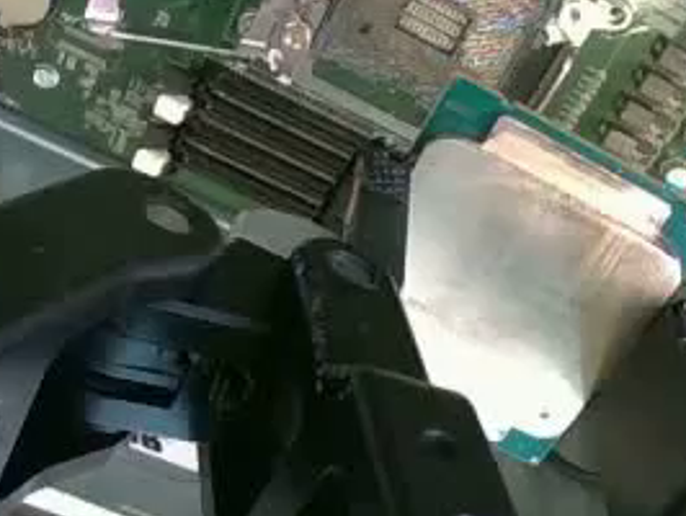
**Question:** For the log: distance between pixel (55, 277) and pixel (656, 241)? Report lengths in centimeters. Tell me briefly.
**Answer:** Taking depth into account, pixel (55, 277) and pixel (656, 241) are 9.2 centimetres apart.

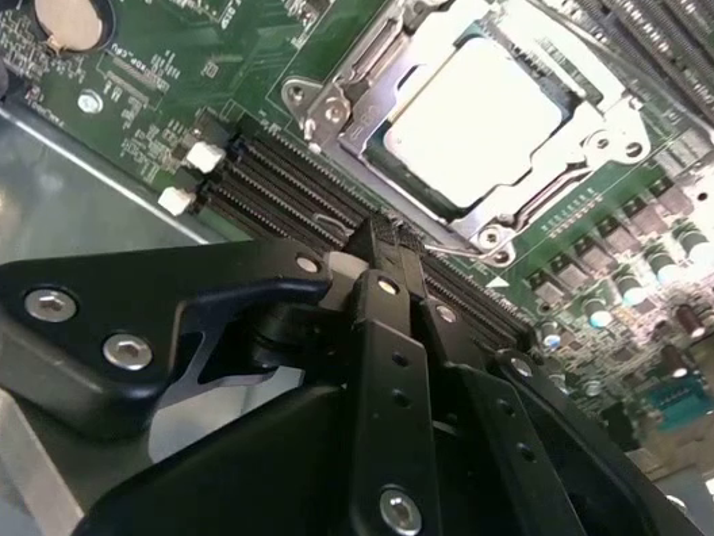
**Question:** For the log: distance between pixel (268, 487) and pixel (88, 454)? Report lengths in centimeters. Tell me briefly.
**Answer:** Taking depth into account, pixel (268, 487) and pixel (88, 454) are 2.3 centimetres apart.

